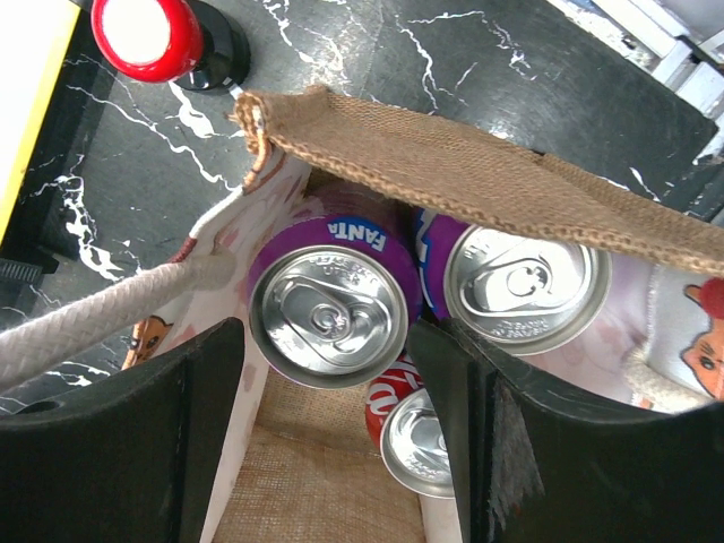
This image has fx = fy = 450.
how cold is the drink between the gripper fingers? can't tell from a photo
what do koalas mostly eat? eucalyptus leaves
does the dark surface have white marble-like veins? Yes, it's dark with white veins running through it.
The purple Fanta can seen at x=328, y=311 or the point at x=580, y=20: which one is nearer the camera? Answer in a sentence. The purple Fanta can seen at x=328, y=311 is nearer the lens.
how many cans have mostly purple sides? Two cans have purple sides.
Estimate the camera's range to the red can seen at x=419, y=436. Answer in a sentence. That's 6.5 inches.
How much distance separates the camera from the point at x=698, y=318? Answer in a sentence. That's 4.7 inches.
